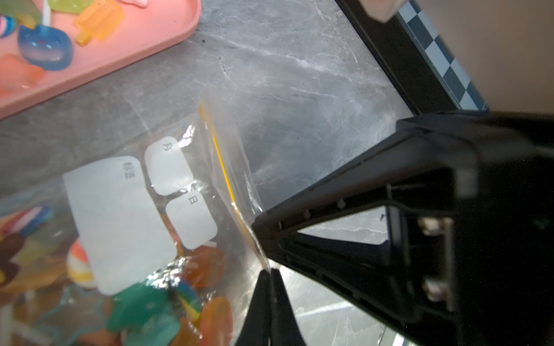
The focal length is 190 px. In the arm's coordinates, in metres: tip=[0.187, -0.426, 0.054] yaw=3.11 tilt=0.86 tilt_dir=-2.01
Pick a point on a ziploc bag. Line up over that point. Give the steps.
Ziploc bag: pixel (133, 260)
Where the gripper would land: (250, 269)
Gap right in the picture ≈ -0.060 m
Gap up in the picture ≈ 0.009 m
Picture right, in the arm's axes = (cos(yaw), sin(yaw)) = (cos(3.11), sin(3.11)) = (-1.000, 0.032)
Picture up, in the arm's axes = (-sin(yaw), cos(yaw)) = (-0.032, -1.000)
Move = gap right · picture right + gap up · picture up = -0.060 · (-1.000, 0.032) + 0.009 · (-0.032, -1.000) = (0.060, -0.011) m
Goal = tip + move = (0.187, -0.426) + (0.060, -0.011) = (0.247, -0.437) m
Distance to move = √(0.060² + (-0.011)²) = 0.061 m
Lined up to begin with (within 0.02 m)? 0.061 ≥ 0.02, so no
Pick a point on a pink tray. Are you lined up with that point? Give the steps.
Pink tray: pixel (156, 26)
Where the gripper would land: (250, 269)
Gap right in the picture ≈ -0.074 m
Gap up in the picture ≈ 0.148 m
Picture right, in the arm's axes = (cos(yaw), sin(yaw)) = (cos(3.11), sin(3.11)) = (-1.000, 0.032)
Picture up, in the arm's axes = (-sin(yaw), cos(yaw)) = (-0.032, -1.000)
Move = gap right · picture right + gap up · picture up = -0.074 · (-1.000, 0.032) + 0.148 · (-0.032, -1.000) = (0.069, -0.150) m
Goal = tip + move = (0.187, -0.426) + (0.069, -0.150) = (0.256, -0.576) m
Distance to move = √(0.069² + (-0.150)²) = 0.165 m
Lined up (within 0.02 m)? 0.165 ≥ 0.02, so no
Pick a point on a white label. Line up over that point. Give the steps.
White label: pixel (125, 238)
Where the gripper would land: (250, 269)
Gap right in the picture ≈ -0.066 m
Gap up in the picture ≈ 0.018 m
Picture right, in the arm's axes = (cos(yaw), sin(yaw)) = (cos(3.11), sin(3.11)) = (-1.000, 0.032)
Picture up, in the arm's axes = (-sin(yaw), cos(yaw)) = (-0.032, -1.000)
Move = gap right · picture right + gap up · picture up = -0.066 · (-1.000, 0.032) + 0.018 · (-0.032, -1.000) = (0.065, -0.020) m
Goal = tip + move = (0.187, -0.426) + (0.065, -0.020) = (0.252, -0.446) m
Distance to move = √(0.065² + (-0.020)²) = 0.068 m
Lined up to begin with (within 0.02 m)? 0.068 ≥ 0.02, so no
